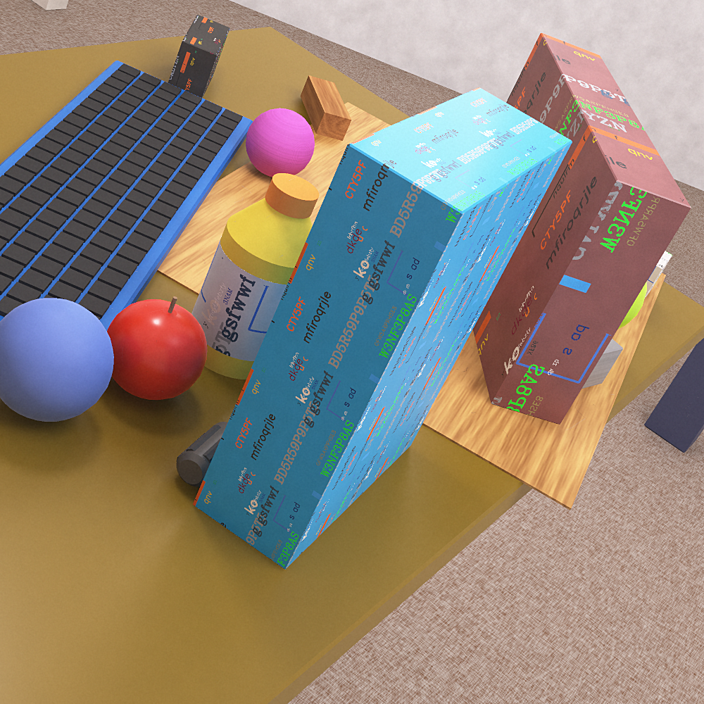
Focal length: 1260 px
Operator: From where this photo was taken, how far away is the box at pixel (198, 55)?
Robot: Approximately 108.8 cm.
Operator: Am I right that the spot at pixel (445, 665) is closer to the camera than the ball at pixel (53, 360), or not? (yes/no)
Robot: No.
Operator: distance camera the spot at pixel (127, 477)
Robot: Approximately 67.9 cm.
Operator: between the spot at pixel (161, 316) and the block at pixel (325, 108) which is further from camera
Robot: The block at pixel (325, 108).
Operator: how far apart the box at pixel (198, 55) and the spot at pixel (319, 79)
Robot: Approximately 15.9 cm.
